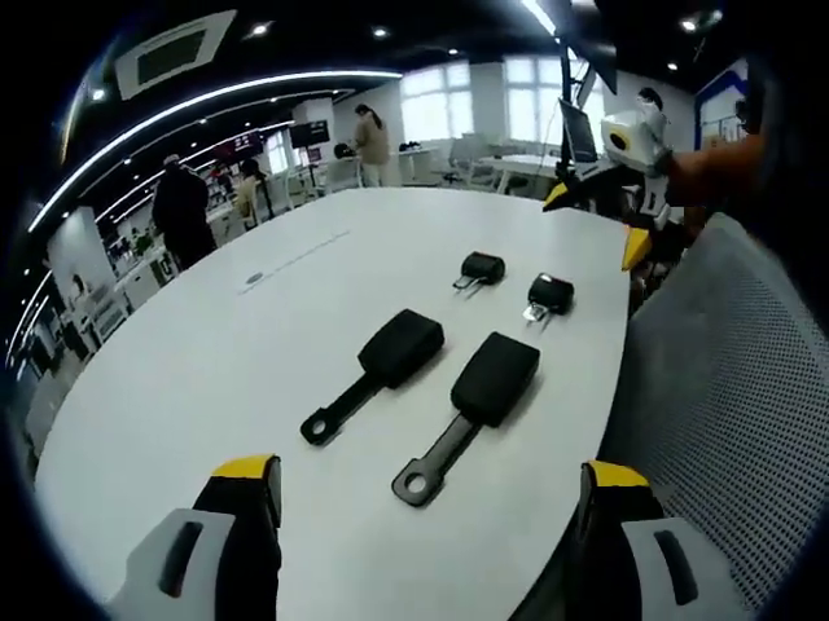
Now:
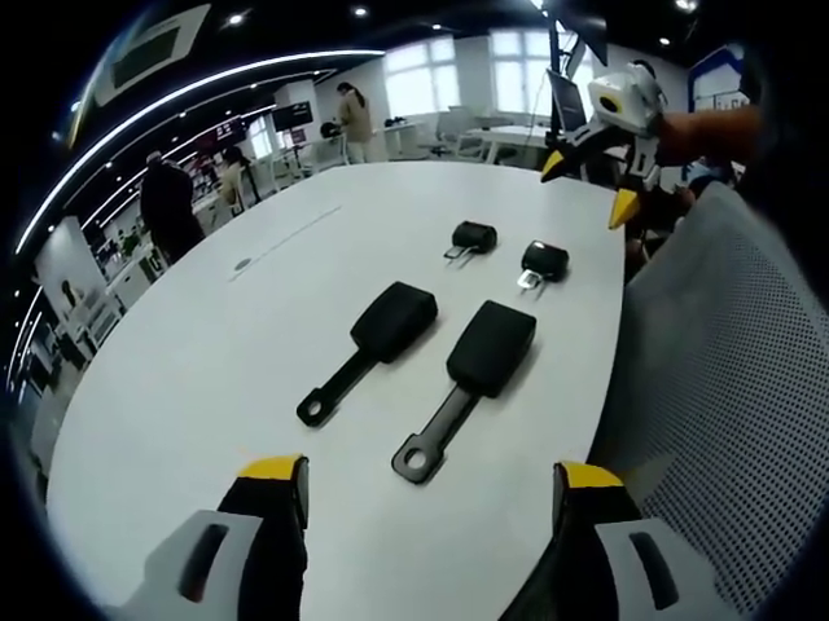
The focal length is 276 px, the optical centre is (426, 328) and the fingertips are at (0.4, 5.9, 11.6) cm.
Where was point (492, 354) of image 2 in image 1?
[495, 385]
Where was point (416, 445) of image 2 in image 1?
[417, 470]
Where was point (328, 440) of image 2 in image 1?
[330, 459]
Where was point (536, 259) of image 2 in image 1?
[543, 292]
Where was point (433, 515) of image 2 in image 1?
[430, 538]
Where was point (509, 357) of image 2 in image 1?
[512, 388]
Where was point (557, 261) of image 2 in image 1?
[563, 294]
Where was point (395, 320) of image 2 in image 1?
[402, 346]
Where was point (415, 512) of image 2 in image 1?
[413, 534]
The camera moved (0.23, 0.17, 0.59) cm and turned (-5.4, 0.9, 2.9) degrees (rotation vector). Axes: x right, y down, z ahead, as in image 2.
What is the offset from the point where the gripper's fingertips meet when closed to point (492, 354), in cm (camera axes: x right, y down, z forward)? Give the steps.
Same point in image 1: (495, 385)
Lens distortion: small
Corrected for the turn = (495, 385) rotated by (5.4, -0.9, -2.9) degrees = (492, 355)
Parallax in y = 355 - 354 = 1 px, too small to triangulate
Depth ≈ 20.2 cm
Right of the camera ≈ 5.0 cm
Down from the camera ≈ 1.9 cm
Offset = (right, down, depth) - fingertips = (5.0, 1.9, 20.2) - (0.4, 5.9, 11.6) = (4.6, -4.0, 8.6) cm
Would closing now pinch that exact spot? no
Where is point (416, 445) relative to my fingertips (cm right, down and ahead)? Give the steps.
Same point in image 1: (417, 470)
Lens distortion: small
Corrected for the turn = (417, 470) rotated by (5.4, -0.9, -2.9) degrees = (419, 439)
Parallax in y = 439 - 445 = -6 px, too small to triangulate
Depth ≈ 18.3 cm
Right of the camera ≈ -0.7 cm
Down from the camera ≈ 8.3 cm
Offset = (right, down, depth) - fingertips = (-0.7, 8.3, 18.3) - (0.4, 5.9, 11.6) = (-1.1, 2.4, 6.7) cm
Would closing now pinch that exact spot? no
